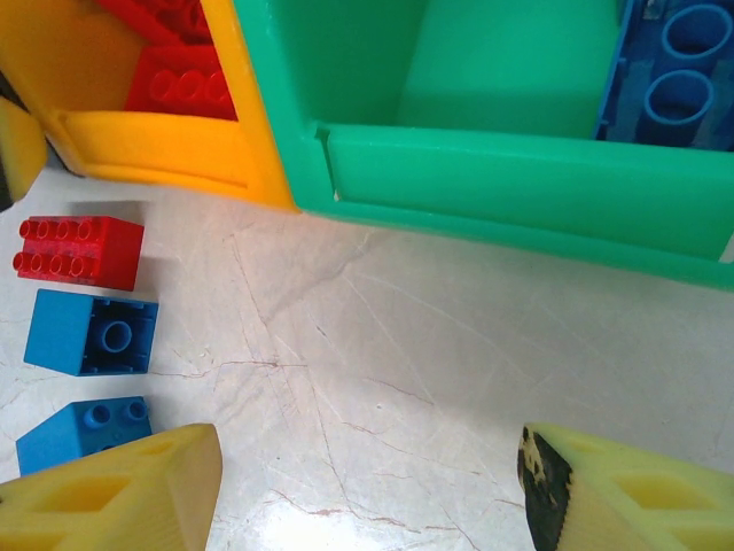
Check whether the red brick measures more than 2 centimetres from side to side.
Yes.

How far is the green bin seen at [505, 172] away from the red brick seen at [79, 251]?
Approximately 19.1 centimetres.

What depth does the camera see the red brick at?
Approximately 20.3 centimetres.

